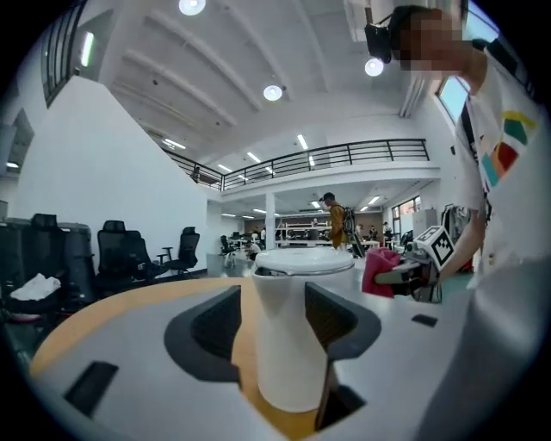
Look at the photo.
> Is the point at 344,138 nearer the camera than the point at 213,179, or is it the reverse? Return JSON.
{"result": "point at 344,138"}
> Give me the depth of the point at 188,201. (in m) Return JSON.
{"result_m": 2.72}
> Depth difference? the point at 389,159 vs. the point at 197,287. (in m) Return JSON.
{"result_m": 2.42}
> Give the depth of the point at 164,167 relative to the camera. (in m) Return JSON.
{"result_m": 2.14}
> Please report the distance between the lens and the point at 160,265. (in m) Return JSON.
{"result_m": 1.63}
